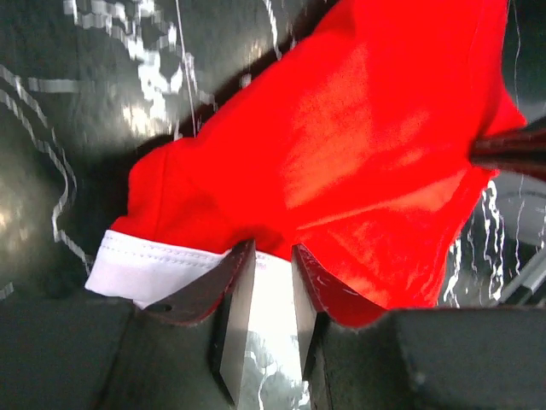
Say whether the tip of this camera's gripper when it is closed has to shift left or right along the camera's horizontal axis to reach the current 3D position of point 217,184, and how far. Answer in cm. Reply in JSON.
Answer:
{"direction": "left", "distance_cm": 2.0}

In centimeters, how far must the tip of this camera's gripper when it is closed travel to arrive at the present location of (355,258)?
5.7

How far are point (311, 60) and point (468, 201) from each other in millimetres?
159

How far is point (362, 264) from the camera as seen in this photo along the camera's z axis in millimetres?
185

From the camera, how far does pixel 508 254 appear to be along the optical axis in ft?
1.012

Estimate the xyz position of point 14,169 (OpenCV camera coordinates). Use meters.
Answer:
(-0.081, -0.012, 0.102)

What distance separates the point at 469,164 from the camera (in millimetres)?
217

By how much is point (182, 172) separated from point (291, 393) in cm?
15.4

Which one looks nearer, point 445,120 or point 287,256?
point 287,256

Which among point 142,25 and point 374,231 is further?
point 374,231

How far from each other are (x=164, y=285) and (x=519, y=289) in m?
0.405

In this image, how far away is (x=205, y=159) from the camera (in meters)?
0.124

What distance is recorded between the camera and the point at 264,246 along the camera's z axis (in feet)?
0.487

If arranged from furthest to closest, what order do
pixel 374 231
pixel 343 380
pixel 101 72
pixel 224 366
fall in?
pixel 374 231, pixel 101 72, pixel 224 366, pixel 343 380

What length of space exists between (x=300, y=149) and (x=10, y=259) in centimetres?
11.2

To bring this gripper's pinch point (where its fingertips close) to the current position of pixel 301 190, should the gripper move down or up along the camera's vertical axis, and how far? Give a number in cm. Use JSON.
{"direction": "up", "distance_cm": 2.7}

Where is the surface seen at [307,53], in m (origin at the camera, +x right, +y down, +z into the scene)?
(0.014, -0.063, 0.135)

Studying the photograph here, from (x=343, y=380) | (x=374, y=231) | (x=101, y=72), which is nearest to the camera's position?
(x=343, y=380)

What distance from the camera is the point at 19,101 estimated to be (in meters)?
0.099

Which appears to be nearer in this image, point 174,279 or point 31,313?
point 31,313

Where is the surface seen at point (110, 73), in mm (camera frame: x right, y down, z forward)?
(-54, -44, 109)

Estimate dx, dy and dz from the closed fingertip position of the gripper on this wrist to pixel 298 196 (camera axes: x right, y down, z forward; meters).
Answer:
(0.013, -0.024, 0.001)

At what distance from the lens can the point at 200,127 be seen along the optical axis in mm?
129

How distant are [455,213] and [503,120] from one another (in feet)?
0.223

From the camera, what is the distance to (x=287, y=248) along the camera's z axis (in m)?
0.154

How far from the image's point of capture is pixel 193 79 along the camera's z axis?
0.123 m
